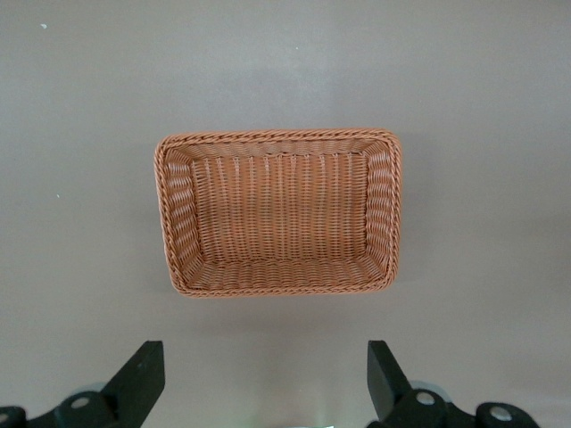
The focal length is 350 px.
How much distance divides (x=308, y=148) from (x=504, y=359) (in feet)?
1.75

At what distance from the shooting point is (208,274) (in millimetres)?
551

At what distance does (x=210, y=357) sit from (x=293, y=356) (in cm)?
15.0

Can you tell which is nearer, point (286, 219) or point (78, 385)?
point (286, 219)

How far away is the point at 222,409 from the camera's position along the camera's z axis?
64.3cm

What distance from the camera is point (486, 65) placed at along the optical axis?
1.672ft

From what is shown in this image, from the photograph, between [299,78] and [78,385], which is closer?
[299,78]

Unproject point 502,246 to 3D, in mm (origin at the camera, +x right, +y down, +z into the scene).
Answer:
(361, 48, 578)

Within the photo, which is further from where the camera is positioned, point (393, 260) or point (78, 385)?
point (78, 385)

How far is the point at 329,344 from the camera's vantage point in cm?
61.5

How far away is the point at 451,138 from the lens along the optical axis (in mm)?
534

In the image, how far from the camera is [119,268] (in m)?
0.57

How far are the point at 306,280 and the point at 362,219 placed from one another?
0.13 m

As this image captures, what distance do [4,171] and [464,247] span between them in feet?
2.45

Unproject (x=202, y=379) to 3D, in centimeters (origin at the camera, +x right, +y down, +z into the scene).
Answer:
(-15.5, 29.4, 62.6)

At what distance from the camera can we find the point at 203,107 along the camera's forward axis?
51.5 centimetres

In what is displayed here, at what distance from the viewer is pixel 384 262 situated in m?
0.53

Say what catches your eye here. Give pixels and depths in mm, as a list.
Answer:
- brown basket (388, 214): 506 mm
